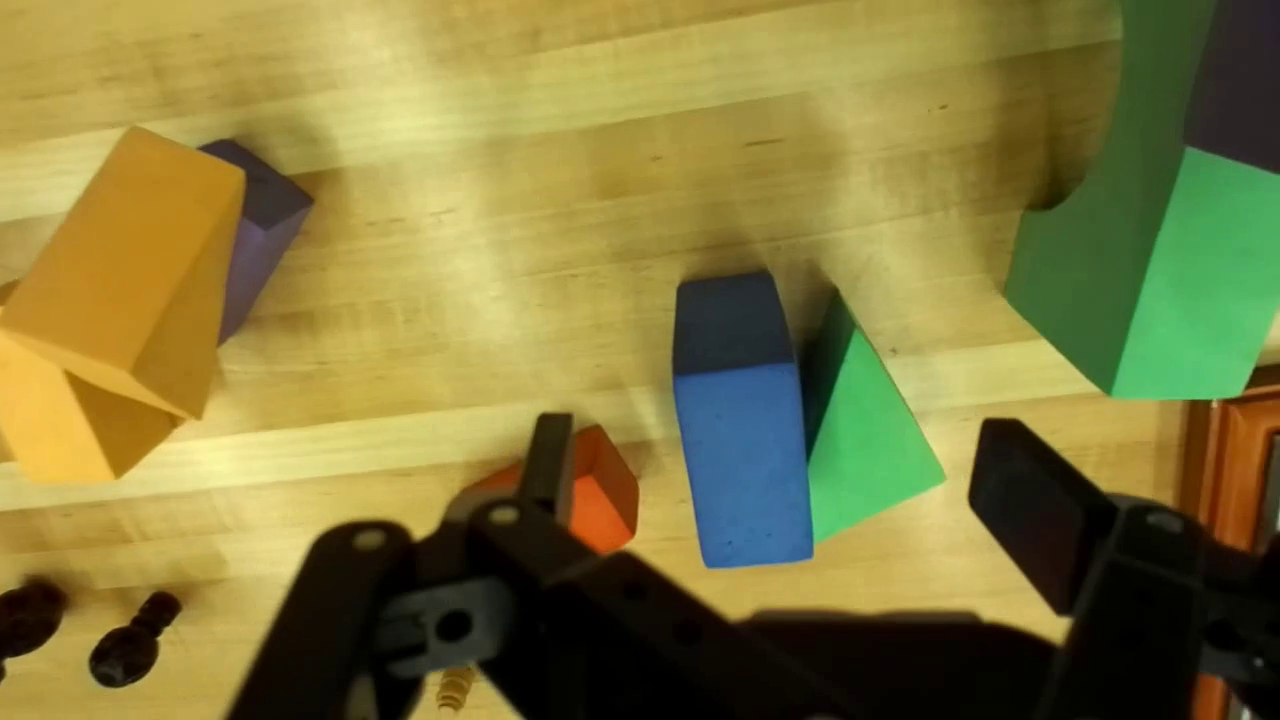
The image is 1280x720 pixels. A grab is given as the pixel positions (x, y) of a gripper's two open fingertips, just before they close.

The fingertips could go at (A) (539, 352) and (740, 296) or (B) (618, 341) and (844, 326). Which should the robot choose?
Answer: B

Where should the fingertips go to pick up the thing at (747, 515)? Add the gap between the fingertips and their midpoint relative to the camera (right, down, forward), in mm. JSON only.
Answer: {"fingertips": [[656, 434], [828, 413]], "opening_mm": 59, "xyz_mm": [34, 22, 252]}

